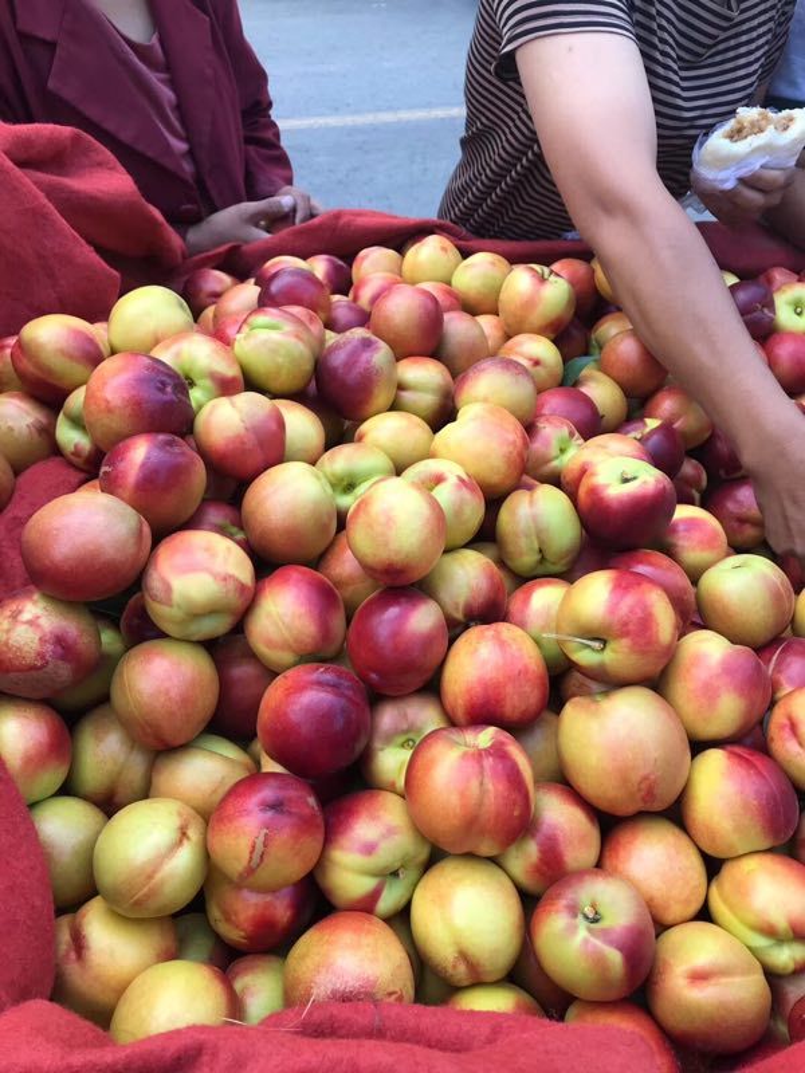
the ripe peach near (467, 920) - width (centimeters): 6.2
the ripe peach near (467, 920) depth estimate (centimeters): 60.7
